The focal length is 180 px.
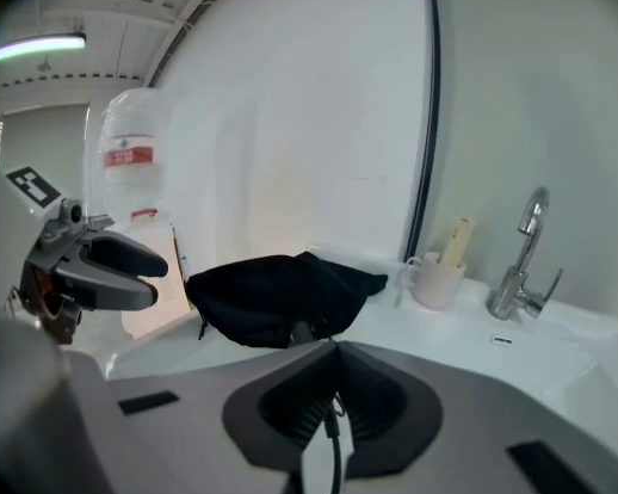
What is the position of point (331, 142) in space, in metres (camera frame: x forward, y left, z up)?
(0.437, -0.053, 0.276)

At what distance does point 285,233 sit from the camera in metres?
0.59

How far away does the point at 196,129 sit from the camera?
0.85 metres

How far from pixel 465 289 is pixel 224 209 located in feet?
3.00

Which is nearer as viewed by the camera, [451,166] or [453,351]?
[453,351]

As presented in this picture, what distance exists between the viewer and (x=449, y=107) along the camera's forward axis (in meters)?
0.34

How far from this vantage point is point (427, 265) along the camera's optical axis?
0.973 ft

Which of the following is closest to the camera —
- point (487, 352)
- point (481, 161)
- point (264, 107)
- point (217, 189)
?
point (487, 352)

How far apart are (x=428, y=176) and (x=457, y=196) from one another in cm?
9.9

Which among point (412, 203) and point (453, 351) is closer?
point (453, 351)

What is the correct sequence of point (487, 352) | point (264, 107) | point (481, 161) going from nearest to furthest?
point (487, 352) → point (481, 161) → point (264, 107)

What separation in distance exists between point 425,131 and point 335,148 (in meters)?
0.22

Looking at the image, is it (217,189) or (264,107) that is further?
(217,189)

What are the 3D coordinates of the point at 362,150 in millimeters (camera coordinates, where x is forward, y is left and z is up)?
(396, -124, 235)

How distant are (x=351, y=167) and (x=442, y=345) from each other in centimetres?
45.1

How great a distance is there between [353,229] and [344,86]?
0.39 meters

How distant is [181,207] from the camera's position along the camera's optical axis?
3.587ft

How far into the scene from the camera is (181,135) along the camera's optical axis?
0.94 metres

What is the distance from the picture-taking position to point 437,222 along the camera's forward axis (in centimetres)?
43.5

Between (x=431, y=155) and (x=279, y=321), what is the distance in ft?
1.80

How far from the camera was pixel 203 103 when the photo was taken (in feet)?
2.58

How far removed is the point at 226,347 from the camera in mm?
230

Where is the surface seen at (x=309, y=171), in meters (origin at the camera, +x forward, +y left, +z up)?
(0.493, 0.001, 0.215)
